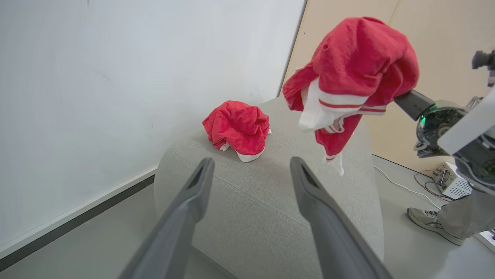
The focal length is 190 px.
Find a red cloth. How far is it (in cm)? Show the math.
Position in the image: (236, 124)
Edge pixels: (231, 147), (240, 102)
Size in pixels = √((240 − 231)² + (147 − 102)²) = 46 px
Real size ≈ 11.3 cm
Distance from the camera = focal length × real size / size in pixels = 190 × 11.3 / 46 = 46.7 cm
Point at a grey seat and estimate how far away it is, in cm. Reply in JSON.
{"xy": [253, 235], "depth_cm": 38.0}
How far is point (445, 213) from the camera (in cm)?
83.2
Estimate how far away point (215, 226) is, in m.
0.416
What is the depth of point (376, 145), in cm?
149.6
